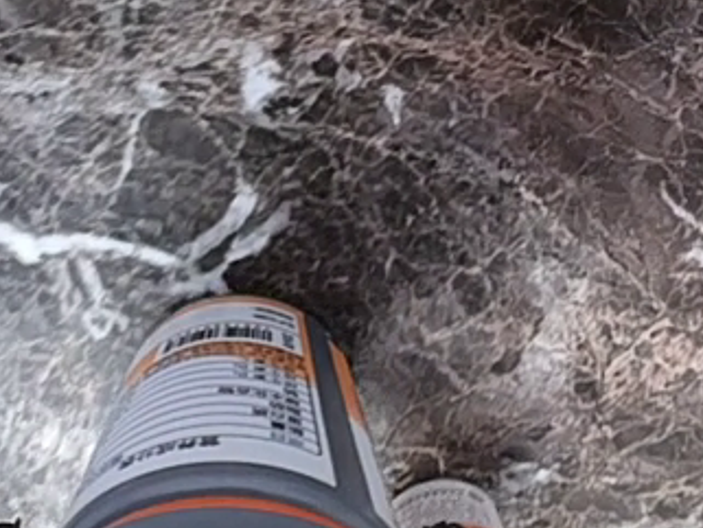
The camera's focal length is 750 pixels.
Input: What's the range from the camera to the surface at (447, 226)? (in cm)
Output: Looks like 17.3 centimeters.
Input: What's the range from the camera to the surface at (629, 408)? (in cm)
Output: Looks like 18.6 centimeters.
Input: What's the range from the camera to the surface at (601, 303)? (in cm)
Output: Looks like 17.9 centimeters.
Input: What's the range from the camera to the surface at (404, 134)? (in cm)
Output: Looks like 16.8 centimeters.
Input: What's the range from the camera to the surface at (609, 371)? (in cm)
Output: Looks like 18.3 centimeters.
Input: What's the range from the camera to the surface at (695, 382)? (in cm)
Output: Looks like 18.5 centimeters.
